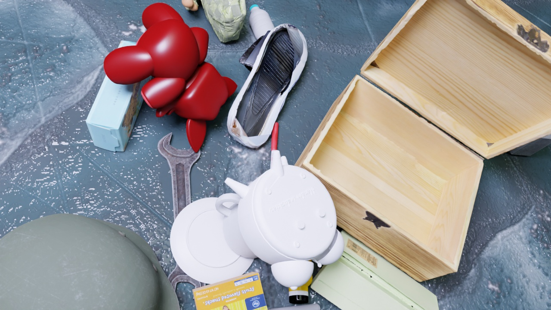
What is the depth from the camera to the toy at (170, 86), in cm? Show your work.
Edge pixels: (106, 56), (204, 139)
Actual size across the line of sight ≈ 20.5 cm
Size in the image = √((204 - 106)² + (139 - 56)²) = 128 px
Focal length ≈ 390 px
Depth = focal length × actual size / size in the image = 390 × 20.5 / 128 = 62.5 cm
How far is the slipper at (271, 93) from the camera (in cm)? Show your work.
Edge pixels: (292, 25), (233, 138)
Actual size across the line of sight ≈ 23.4 cm
Size in the image = √((292 - 233)² + (138 - 25)²) = 127 px
Depth = focal length × actual size / size in the image = 390 × 23.4 / 127 = 71.9 cm
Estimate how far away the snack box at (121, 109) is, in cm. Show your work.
Edge pixels: (147, 78), (119, 152)
Actual size across the line of sight ≈ 13.0 cm
Size in the image = √((147 - 119)² + (152 - 78)²) = 79 px
Depth = focal length × actual size / size in the image = 390 × 13.0 / 79 = 64.2 cm
